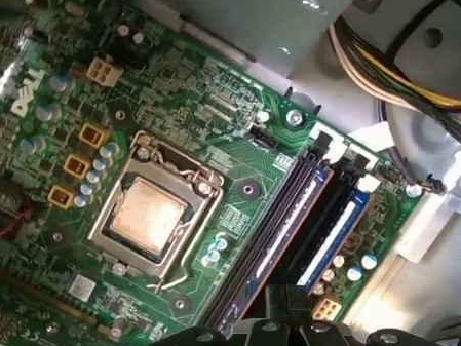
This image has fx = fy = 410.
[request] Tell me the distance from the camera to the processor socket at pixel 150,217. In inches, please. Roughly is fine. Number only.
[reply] 8
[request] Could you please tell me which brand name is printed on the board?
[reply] The brand name printed on it is Dell.
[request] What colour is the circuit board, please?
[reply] Green
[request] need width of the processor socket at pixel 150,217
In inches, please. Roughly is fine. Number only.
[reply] 2
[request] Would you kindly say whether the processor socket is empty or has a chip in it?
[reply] It has a metal-topped chip in it.
